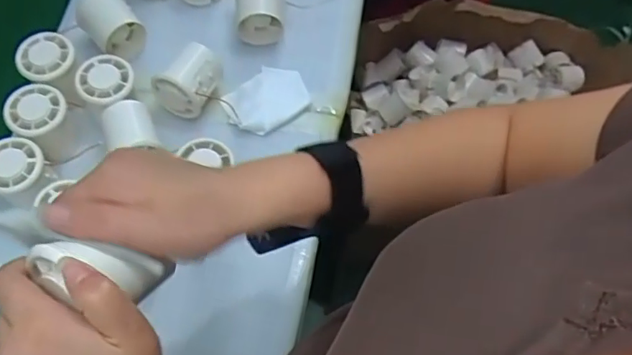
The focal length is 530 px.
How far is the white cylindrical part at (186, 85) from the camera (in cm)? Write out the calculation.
Endpoints: (163, 108), (217, 57)
Physical span: about 7.5 cm
Span in the image = sqrt((217 - 163)^2 + (108 - 57)^2) = 74 px
Distance from the camera = focal length * physical span / span in the image = 530 * 7.5 / 74 = 53.7 cm
